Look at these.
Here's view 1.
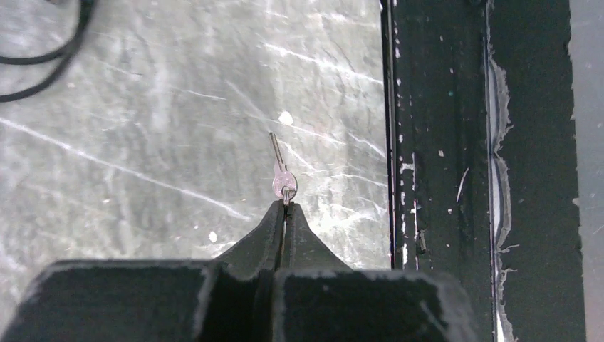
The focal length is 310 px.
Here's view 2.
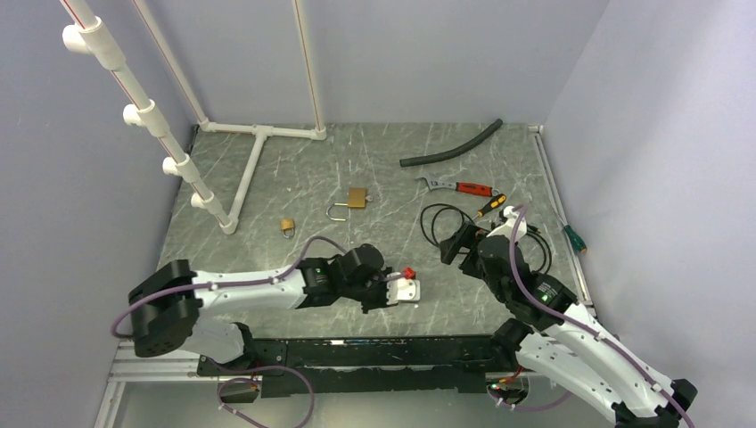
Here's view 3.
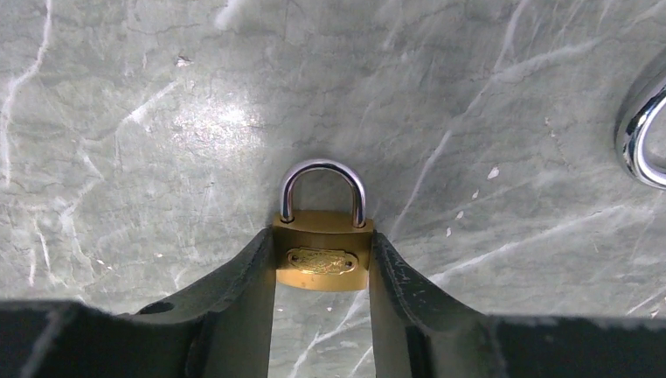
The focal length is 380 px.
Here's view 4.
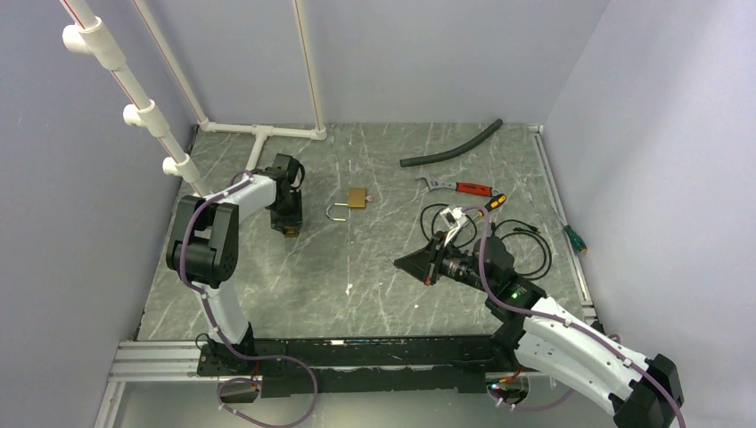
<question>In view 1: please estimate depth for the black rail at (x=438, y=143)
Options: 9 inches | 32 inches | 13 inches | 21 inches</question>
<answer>9 inches</answer>
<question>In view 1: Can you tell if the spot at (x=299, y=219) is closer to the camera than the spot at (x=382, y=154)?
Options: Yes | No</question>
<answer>Yes</answer>
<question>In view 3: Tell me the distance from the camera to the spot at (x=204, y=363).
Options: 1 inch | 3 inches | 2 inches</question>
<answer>2 inches</answer>
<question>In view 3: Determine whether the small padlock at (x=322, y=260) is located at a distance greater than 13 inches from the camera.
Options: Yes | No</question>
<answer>No</answer>
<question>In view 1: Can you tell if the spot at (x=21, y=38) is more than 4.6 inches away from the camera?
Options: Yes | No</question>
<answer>Yes</answer>
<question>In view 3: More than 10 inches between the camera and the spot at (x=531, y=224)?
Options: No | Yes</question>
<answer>No</answer>
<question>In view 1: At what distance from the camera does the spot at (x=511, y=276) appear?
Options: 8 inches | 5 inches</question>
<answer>8 inches</answer>
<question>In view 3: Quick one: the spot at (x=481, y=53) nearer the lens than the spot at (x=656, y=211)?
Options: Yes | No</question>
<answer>Yes</answer>
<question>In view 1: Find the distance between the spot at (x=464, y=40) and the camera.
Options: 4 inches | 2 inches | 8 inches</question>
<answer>8 inches</answer>
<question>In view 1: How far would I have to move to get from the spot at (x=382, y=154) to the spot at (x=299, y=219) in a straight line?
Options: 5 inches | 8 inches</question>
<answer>5 inches</answer>
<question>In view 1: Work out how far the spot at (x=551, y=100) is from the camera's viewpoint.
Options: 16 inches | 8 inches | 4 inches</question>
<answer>8 inches</answer>
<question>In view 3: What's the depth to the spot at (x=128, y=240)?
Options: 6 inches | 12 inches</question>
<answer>6 inches</answer>
